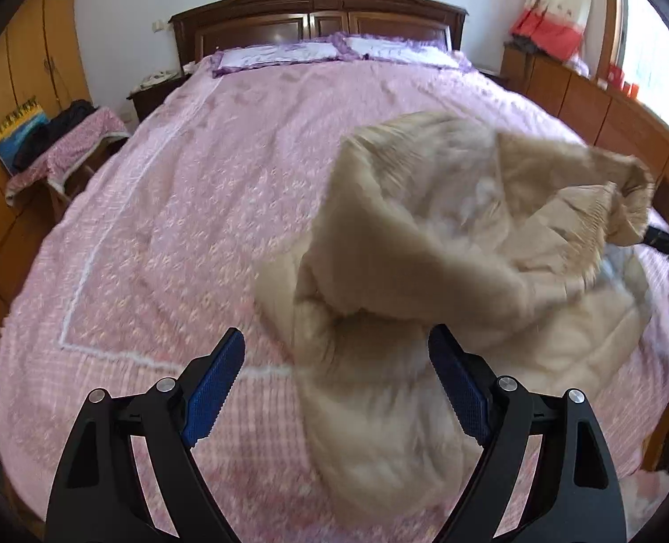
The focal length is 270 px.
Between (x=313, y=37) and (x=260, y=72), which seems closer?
(x=260, y=72)

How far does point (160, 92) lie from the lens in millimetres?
1094

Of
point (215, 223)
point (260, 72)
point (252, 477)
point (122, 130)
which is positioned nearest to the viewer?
point (252, 477)

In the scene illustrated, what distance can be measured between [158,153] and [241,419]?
552 mm

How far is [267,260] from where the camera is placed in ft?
0.88

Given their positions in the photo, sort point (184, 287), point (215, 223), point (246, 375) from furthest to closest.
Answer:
point (215, 223) → point (184, 287) → point (246, 375)

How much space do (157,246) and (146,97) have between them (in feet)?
5.20

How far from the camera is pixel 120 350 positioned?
0.19m

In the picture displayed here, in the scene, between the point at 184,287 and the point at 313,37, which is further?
the point at 313,37

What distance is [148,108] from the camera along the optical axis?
1149 mm

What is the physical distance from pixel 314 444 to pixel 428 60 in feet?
5.60

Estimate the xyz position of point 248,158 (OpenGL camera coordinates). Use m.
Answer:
(-0.142, 0.185, -0.404)

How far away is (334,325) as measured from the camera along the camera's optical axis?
0.634 ft

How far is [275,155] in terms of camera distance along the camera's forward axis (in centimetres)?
40.5

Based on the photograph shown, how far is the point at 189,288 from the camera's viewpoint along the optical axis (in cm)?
24.5

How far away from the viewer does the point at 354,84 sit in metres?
0.70

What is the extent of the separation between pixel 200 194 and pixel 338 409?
33.2cm

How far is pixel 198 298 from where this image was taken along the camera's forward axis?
0.24 metres

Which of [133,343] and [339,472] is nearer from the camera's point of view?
[339,472]

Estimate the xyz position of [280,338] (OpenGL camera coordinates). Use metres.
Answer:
(-0.044, -0.055, -0.214)

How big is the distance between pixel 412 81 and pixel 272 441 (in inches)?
42.52

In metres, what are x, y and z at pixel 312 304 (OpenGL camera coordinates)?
(-0.016, -0.024, -0.193)

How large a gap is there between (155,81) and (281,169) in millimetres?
1606
